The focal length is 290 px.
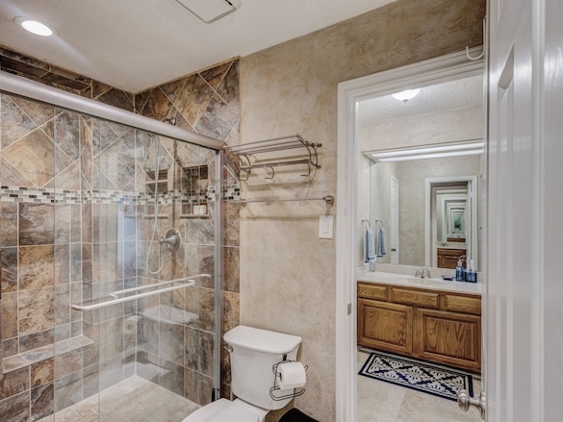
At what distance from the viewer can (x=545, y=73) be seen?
0.89ft

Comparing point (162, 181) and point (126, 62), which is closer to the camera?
point (162, 181)

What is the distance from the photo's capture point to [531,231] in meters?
0.32

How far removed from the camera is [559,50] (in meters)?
0.23

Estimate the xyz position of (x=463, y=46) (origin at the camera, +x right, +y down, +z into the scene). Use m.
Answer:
(0.79, -0.72, 1.24)

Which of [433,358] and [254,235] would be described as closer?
[254,235]

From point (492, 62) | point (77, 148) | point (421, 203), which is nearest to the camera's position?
point (492, 62)

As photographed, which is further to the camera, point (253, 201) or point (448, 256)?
point (448, 256)

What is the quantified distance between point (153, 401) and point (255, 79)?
199cm

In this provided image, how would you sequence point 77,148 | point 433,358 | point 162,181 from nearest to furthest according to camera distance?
1. point 77,148
2. point 162,181
3. point 433,358

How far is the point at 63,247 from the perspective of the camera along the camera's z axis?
142 centimetres

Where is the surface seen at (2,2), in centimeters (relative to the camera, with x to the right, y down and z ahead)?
(-135, -101, 145)

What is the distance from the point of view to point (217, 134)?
200 centimetres

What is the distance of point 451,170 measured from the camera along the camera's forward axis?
2.98 m

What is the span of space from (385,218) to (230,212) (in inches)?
81.4

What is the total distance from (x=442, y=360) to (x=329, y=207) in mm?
2010

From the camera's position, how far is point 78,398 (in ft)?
4.74

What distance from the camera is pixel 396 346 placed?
8.97ft

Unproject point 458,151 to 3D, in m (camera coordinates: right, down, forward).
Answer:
(1.79, -0.60, 2.88)

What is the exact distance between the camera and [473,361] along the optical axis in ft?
7.86

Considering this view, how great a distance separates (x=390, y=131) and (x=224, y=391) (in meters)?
2.81

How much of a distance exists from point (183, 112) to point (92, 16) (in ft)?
2.46

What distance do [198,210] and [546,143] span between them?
70.1 inches
